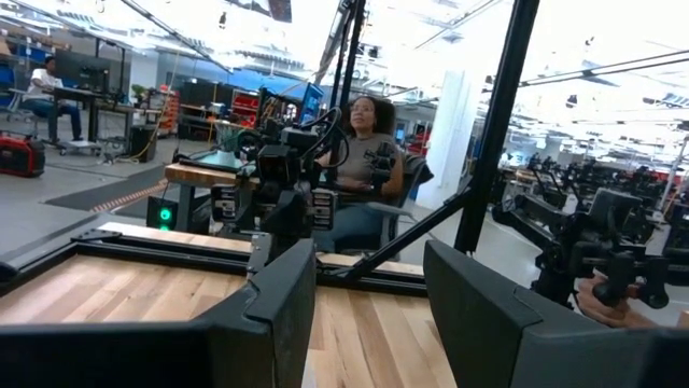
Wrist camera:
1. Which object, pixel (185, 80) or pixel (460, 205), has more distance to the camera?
pixel (185, 80)
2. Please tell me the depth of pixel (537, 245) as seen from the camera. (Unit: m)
roughly 0.78m
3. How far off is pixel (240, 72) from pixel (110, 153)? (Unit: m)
roughly 2.15m
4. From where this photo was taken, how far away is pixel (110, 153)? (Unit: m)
roughly 4.85m
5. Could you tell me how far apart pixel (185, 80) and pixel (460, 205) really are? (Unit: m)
roughly 5.43m
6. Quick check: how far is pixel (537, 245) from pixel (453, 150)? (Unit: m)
roughly 3.86m
